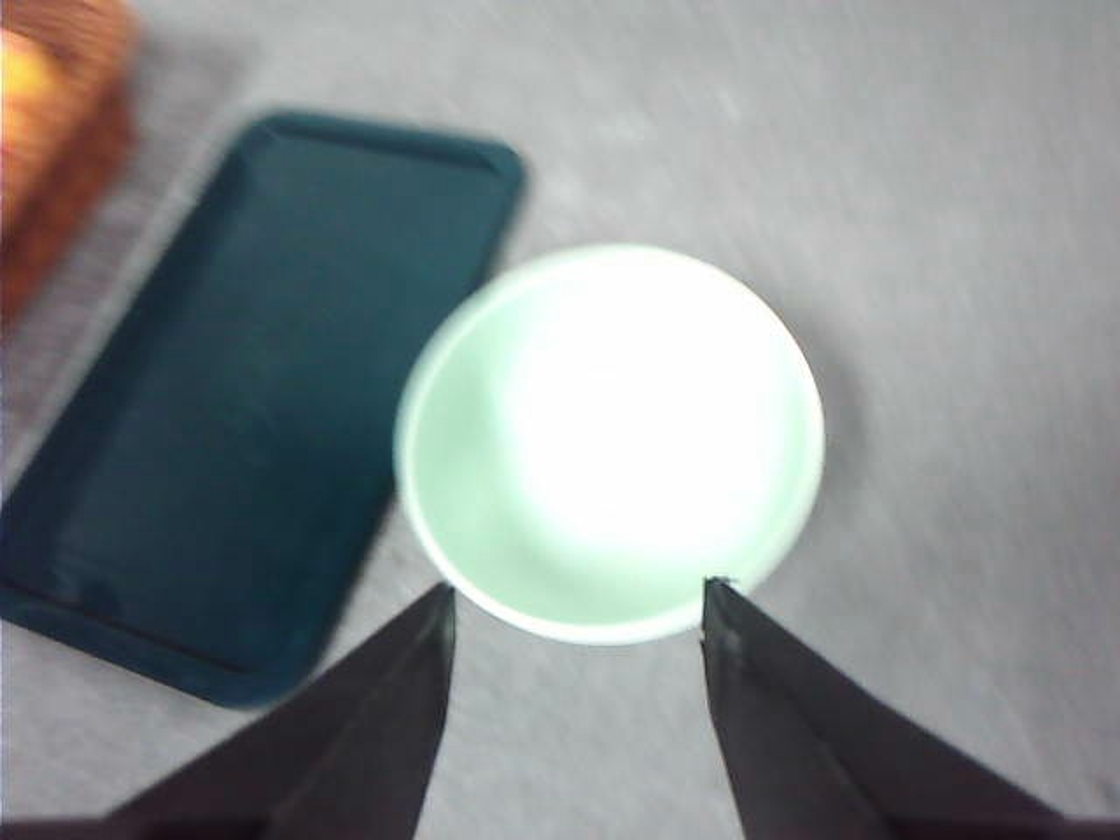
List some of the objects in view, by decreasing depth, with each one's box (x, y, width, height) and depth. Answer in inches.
1. brown wicker basket: [0, 0, 135, 324], 14.8 in
2. yellow fruit: [0, 30, 58, 72], 14.1 in
3. dark green tray: [0, 112, 522, 593], 12.7 in
4. light green bowl: [396, 245, 428, 399], 12.4 in

